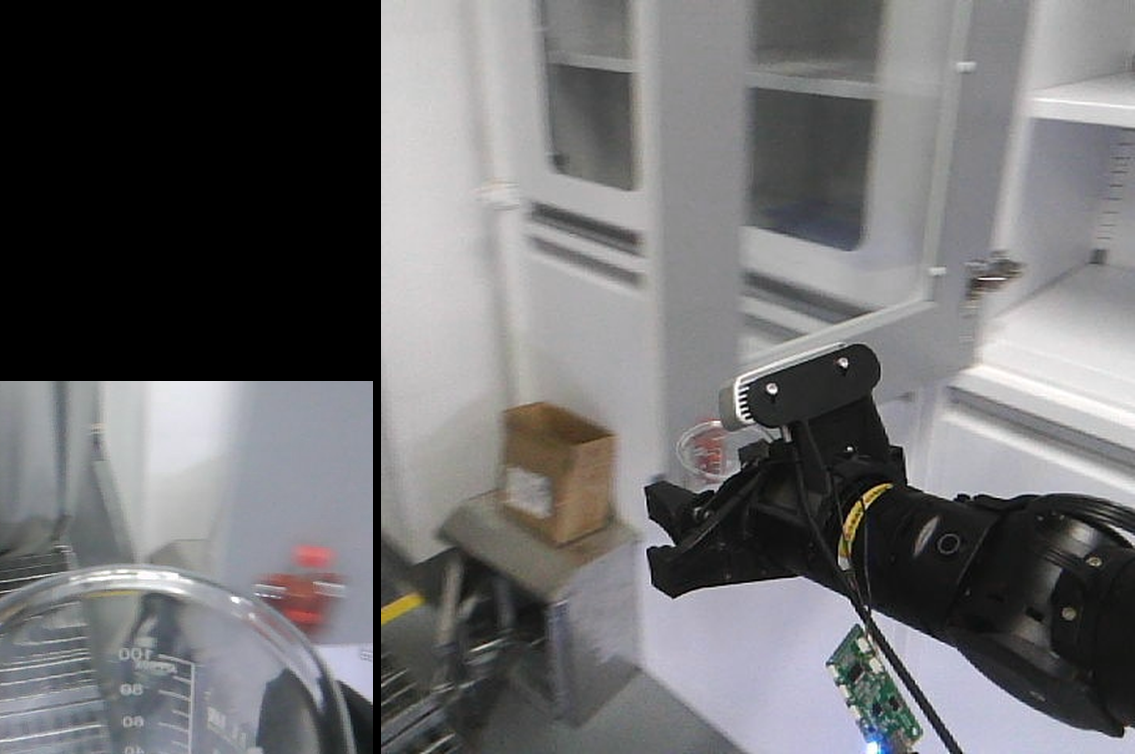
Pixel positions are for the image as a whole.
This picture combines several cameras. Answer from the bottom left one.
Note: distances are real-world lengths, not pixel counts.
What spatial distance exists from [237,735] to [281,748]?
0.035ft

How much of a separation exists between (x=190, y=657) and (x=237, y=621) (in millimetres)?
12

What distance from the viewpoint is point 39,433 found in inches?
55.96

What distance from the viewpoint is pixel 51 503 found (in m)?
1.550

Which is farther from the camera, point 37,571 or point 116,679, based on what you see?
point 37,571

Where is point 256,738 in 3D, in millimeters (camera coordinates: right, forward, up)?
(12, 106, -29)

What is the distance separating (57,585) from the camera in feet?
0.360

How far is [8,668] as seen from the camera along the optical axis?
0.357ft

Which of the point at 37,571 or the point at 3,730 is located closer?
the point at 3,730

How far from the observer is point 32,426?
1400 mm

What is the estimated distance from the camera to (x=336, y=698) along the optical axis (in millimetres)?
96

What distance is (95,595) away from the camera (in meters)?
0.104

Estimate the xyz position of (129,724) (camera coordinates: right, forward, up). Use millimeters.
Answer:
(-11, 117, -30)

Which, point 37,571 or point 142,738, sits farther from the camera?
point 37,571

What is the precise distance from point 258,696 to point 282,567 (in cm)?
51.7

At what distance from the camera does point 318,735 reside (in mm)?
93

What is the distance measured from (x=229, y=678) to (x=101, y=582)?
0.028 metres

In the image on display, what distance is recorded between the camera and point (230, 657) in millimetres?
107

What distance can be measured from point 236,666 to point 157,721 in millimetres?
21

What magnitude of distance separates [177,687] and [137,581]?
0.022 m

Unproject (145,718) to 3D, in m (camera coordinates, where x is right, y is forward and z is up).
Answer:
(-0.008, 0.116, -0.028)
